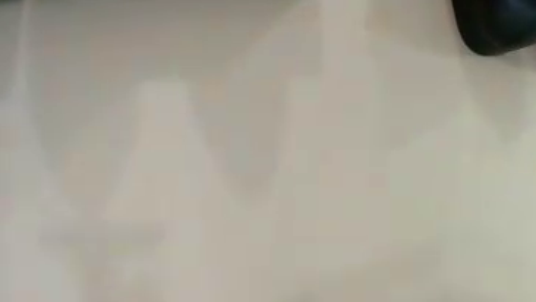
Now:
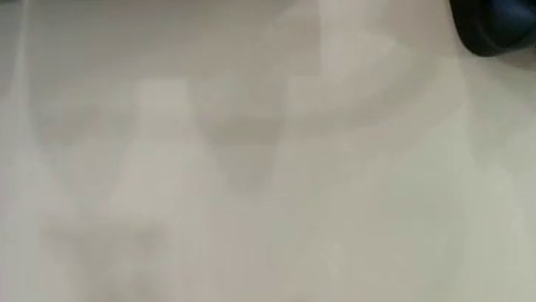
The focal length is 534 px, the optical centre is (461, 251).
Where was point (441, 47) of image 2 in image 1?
[443, 47]
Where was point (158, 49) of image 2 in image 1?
[159, 49]
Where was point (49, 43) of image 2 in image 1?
[49, 43]
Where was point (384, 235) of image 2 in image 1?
[386, 235]
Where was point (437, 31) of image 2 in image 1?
[438, 31]
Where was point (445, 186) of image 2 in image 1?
[447, 187]
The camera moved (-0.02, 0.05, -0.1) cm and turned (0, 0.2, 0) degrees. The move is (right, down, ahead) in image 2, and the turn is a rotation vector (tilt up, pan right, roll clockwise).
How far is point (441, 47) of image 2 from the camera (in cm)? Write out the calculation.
Match in image 1: (443, 47)
Lens distortion: too large to triangulate
Estimated depth ≈ 45.2 cm
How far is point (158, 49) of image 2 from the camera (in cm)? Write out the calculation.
Match in image 1: (159, 49)
Lens distortion: too large to triangulate
Estimated depth ≈ 30.8 cm
